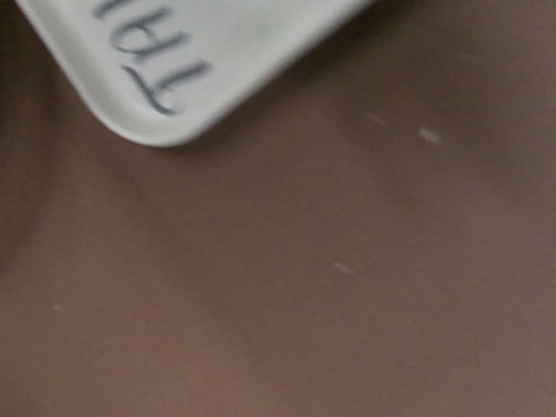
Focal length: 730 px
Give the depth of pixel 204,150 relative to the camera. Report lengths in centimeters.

28.1 centimeters

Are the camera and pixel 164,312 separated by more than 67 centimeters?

No

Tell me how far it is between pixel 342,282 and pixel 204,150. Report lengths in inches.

2.9 inches

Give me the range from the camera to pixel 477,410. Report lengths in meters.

0.268 meters

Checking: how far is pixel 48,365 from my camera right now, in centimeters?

34.9 centimeters

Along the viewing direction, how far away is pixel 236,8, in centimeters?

25.6 centimeters

